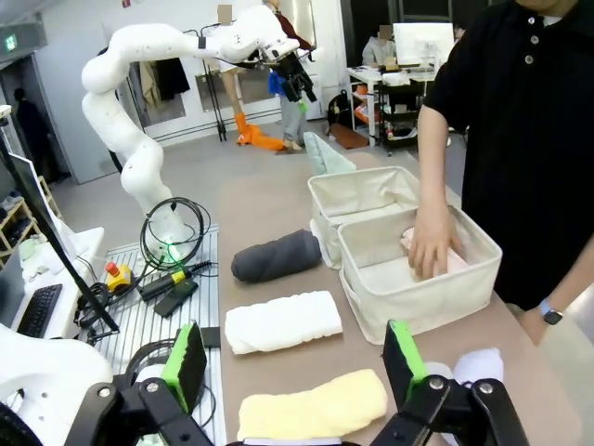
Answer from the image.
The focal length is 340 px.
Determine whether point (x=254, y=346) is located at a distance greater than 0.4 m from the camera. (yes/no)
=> Yes
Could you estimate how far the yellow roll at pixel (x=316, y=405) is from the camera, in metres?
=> Roughly 0.458 m.
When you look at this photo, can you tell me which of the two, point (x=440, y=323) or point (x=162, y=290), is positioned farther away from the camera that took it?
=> I'd go with point (x=162, y=290).
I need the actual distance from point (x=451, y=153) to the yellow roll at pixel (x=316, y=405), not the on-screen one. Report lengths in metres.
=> That's roughly 3.284 m.
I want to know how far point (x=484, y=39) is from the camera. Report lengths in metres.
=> I'd estimate 0.509 m.
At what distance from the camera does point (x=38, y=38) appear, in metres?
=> 2.768 m, roughly.
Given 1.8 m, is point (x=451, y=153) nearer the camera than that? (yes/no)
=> No
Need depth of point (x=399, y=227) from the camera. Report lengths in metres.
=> Its depth is about 0.732 m.
